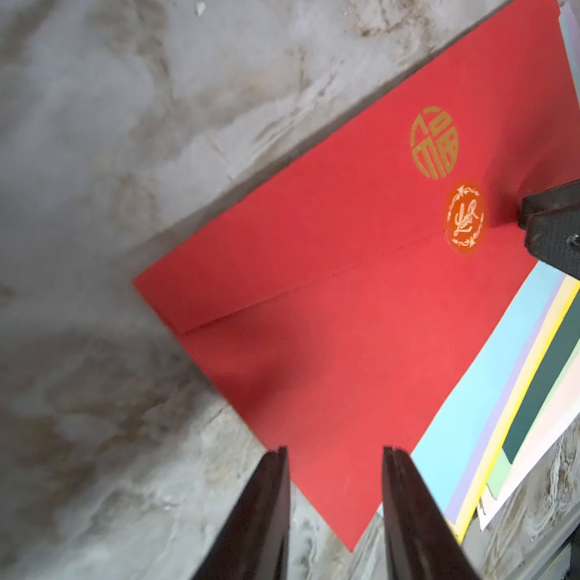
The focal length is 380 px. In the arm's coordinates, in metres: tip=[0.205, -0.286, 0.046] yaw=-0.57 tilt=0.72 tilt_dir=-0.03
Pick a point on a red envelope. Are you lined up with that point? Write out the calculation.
Red envelope: pixel (335, 298)
Where the gripper would land, going straight down: (277, 415)
Error right in the picture ~ 0.021 m
Error up in the picture ~ 0.032 m
Picture right, in the arm's axes = (cos(yaw), sin(yaw)) = (cos(-0.57), sin(-0.57)) = (0.842, -0.540)
Picture up, in the arm's axes = (-sin(yaw), cos(yaw)) = (0.540, 0.842)
Move = error right * picture right + error up * picture up = 0.021 * (0.842, -0.540) + 0.032 * (0.540, 0.842) = (0.035, 0.016) m
Goal = tip + move = (0.205, -0.286) + (0.035, 0.016) = (0.240, -0.270) m
Distance to move = sqrt(0.035**2 + 0.016**2) = 0.038 m
Lined up (within 0.02 m)? 0.038 >= 0.02, so no
